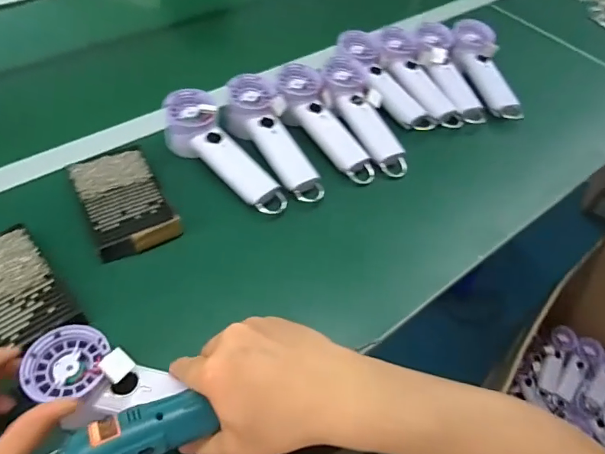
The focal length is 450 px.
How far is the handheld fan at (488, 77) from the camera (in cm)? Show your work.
Edges: (464, 19), (500, 117)
Real span ~ 16.5 cm
Apparent span = sqrt((500 - 464)**2 + (117 - 19)**2) = 104 px
Depth = focal length * real span / apparent span = 450 * 16.5 / 104 = 71.4 cm
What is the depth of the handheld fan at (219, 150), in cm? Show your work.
Edges: (173, 91), (269, 215)
Real span ~ 19.1 cm
Apparent span = sqrt((269 - 173)**2 + (215 - 91)**2) = 157 px
Depth = focal length * real span / apparent span = 450 * 19.1 / 157 = 54.7 cm
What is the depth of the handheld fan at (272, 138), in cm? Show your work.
Edges: (231, 78), (314, 202)
Real span ~ 19.2 cm
Apparent span = sqrt((314 - 231)**2 + (202 - 78)**2) = 149 px
Depth = focal length * real span / apparent span = 450 * 19.2 / 149 = 58.0 cm
